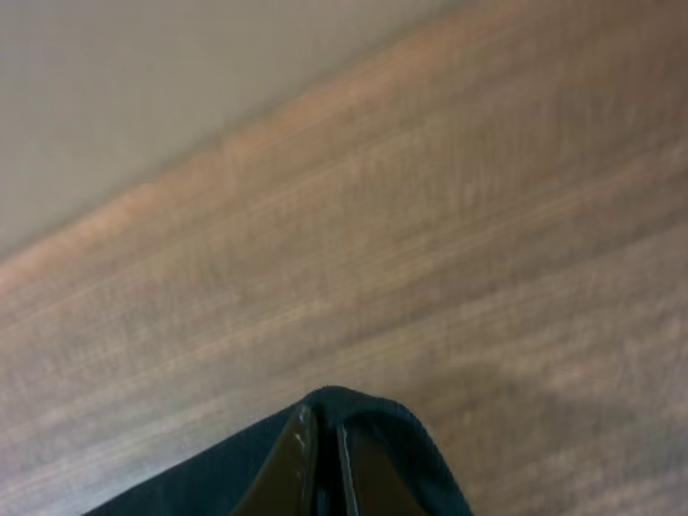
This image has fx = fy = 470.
is the camera less than 20 centimeters away from the spot at (654, 486)
Format: JSON Answer: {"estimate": true}
What's the distance to the spot at (535, 275) from the camera position? In centimetres, please. A rough figure will do. Format: JSON Answer: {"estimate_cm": 13}
what depth is the spot at (258, 86) at
In centimetres, please. A rough figure will do. Format: JSON Answer: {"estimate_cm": 17}
Am I right that the spot at (317, 145) is closer to the camera than the spot at (452, 211), or not? Format: JSON Answer: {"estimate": false}
Estimate the camera's range to the spot at (15, 384). In centimetres, please. A rough figure will do. Format: JSON Answer: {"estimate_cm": 16}
Please tell me the depth of the spot at (453, 221) as seen from the camera. In centimetres, please. A rough figure will do. Format: JSON Answer: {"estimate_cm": 14}
How far do you reckon the spot at (654, 486) is from the spot at (453, 221)? In centimetres, please. A rough figure will do. Format: JSON Answer: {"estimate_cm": 8}
distance the spot at (258, 86) and the spot at (452, 211)
In centimetres, please. A rough figure will do. Format: JSON Answer: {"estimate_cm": 9}
